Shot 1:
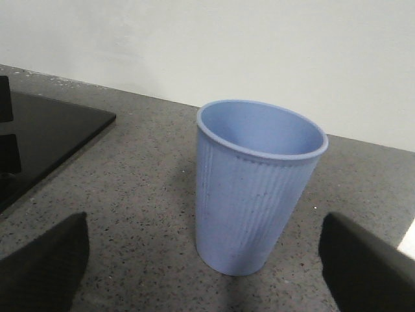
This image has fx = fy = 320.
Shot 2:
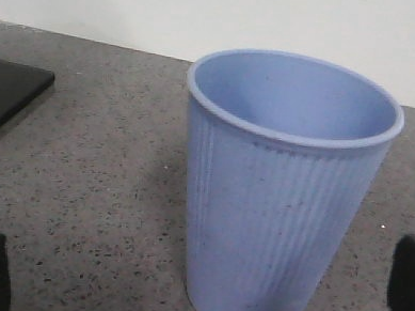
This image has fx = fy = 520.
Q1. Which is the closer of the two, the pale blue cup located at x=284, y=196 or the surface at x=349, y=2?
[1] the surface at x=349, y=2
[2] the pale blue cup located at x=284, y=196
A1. [2] the pale blue cup located at x=284, y=196

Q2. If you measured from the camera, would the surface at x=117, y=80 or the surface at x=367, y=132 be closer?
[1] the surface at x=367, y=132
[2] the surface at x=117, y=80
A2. [1] the surface at x=367, y=132

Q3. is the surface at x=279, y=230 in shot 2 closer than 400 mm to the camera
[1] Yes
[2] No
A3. [1] Yes

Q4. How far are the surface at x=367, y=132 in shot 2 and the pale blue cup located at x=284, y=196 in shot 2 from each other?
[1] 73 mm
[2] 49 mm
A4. [2] 49 mm

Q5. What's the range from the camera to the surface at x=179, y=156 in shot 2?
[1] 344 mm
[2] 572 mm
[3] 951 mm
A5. [1] 344 mm

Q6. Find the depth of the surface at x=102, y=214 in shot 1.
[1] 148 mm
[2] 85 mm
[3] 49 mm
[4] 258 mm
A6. [4] 258 mm

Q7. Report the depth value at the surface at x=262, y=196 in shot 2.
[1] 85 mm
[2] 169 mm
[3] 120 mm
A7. [2] 169 mm

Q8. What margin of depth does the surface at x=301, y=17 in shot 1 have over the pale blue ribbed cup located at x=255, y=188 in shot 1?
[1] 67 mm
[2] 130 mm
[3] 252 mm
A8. [3] 252 mm

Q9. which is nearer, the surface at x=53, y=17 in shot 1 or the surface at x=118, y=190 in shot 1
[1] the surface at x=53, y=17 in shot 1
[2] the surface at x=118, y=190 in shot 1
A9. [2] the surface at x=118, y=190 in shot 1

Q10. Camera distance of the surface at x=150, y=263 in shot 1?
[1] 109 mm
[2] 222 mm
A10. [2] 222 mm

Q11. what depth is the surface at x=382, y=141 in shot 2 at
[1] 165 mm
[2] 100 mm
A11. [1] 165 mm

